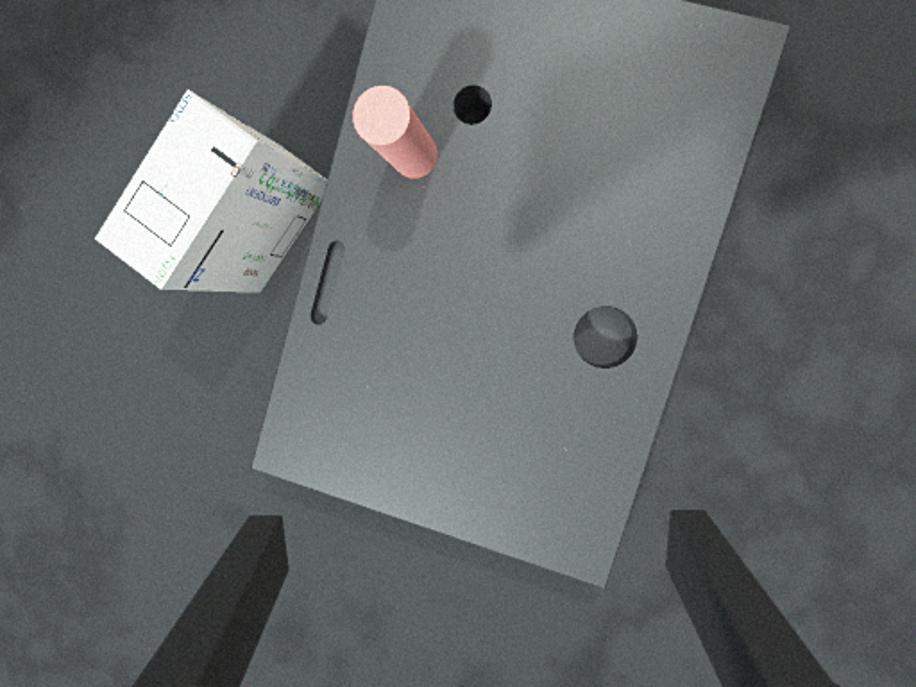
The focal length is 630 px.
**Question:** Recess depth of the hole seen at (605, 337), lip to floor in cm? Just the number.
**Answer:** 1.2

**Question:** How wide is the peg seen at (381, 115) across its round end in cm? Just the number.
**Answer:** 1.4

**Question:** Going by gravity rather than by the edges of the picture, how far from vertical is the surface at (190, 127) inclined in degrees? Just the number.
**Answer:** 90

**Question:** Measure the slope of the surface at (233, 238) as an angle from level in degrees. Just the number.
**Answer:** 90

